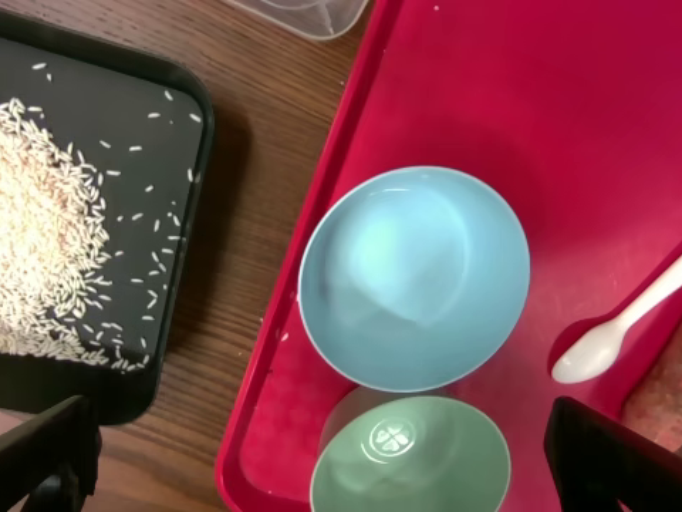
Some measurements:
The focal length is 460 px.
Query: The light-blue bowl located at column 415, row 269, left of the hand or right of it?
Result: right
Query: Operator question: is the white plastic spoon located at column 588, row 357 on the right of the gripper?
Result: yep
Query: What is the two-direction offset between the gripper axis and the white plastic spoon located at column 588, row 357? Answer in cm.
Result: right 17.4 centimetres, then down 12.0 centimetres
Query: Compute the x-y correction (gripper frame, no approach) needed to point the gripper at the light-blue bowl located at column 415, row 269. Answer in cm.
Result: right 5.4 centimetres, then down 5.6 centimetres
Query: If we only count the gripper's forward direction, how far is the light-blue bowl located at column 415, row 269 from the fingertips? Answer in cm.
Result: 17.5 centimetres
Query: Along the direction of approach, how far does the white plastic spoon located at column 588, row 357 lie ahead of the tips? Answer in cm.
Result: 17.3 centimetres
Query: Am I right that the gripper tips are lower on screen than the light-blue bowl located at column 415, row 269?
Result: yep
